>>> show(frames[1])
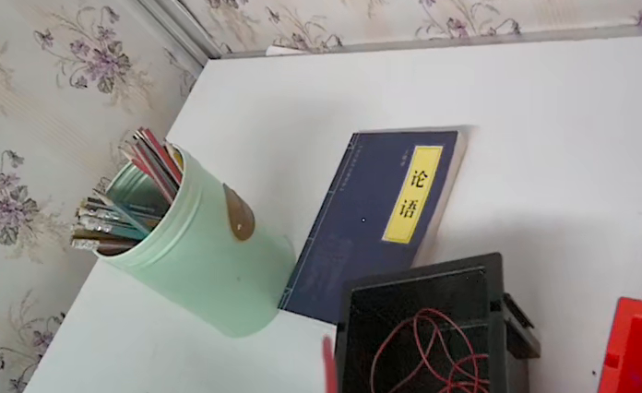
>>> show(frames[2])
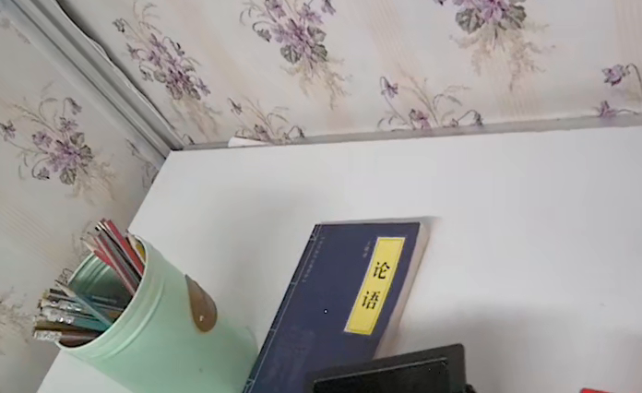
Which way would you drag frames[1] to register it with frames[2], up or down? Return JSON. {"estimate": "down"}
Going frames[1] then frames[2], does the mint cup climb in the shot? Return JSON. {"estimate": "no"}
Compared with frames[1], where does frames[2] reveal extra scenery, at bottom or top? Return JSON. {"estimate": "top"}
